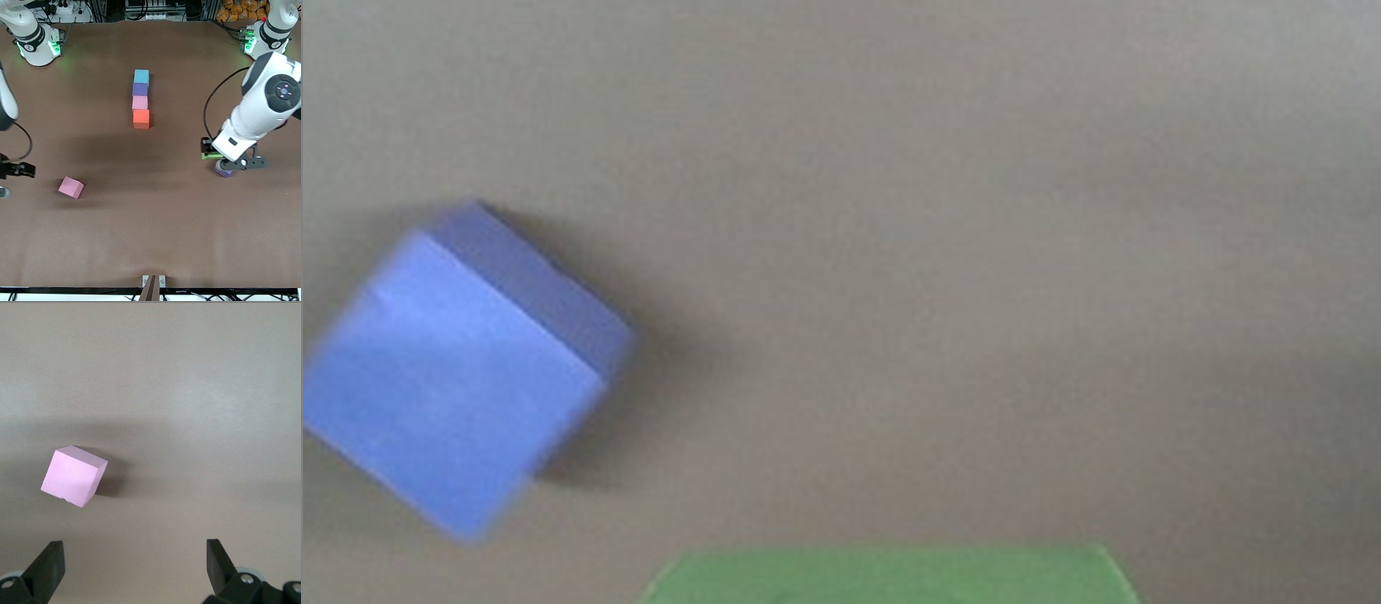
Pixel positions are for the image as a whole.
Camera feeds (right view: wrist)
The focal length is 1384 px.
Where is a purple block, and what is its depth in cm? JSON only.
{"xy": [456, 375], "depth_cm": 34.9}
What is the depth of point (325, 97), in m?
0.388
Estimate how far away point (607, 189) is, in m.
0.403
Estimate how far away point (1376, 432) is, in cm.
44.9
